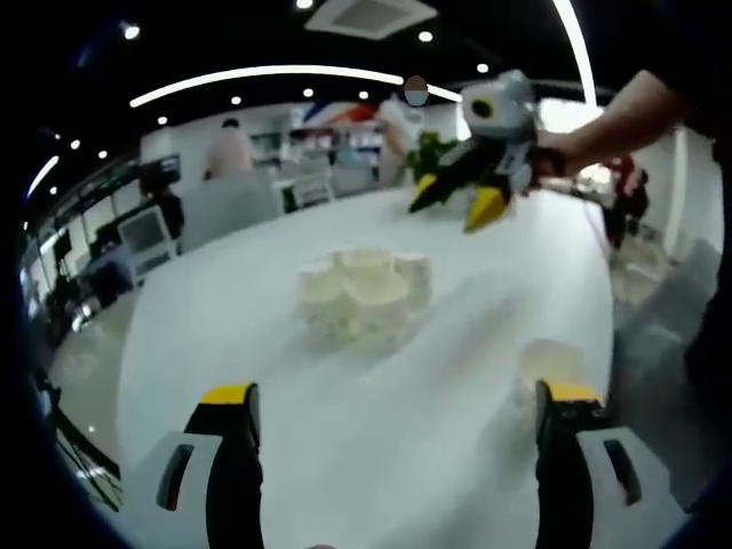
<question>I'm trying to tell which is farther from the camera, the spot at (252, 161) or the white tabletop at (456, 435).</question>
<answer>I'd go with the spot at (252, 161).</answer>
